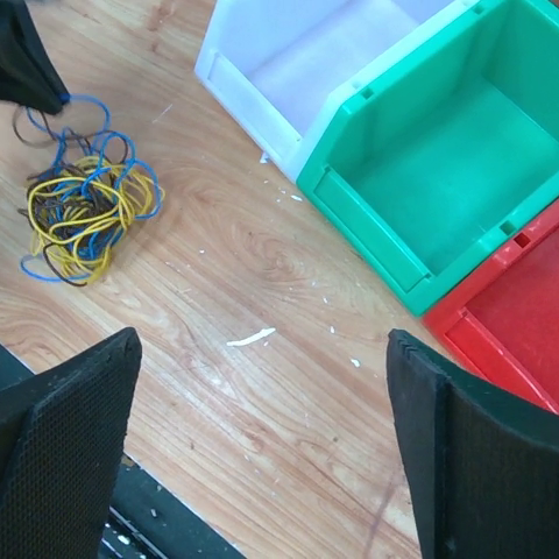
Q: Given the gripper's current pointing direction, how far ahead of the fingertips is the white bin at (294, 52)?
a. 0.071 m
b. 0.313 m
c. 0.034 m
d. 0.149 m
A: b. 0.313 m
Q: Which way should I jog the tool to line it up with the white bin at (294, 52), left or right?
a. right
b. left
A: a. right
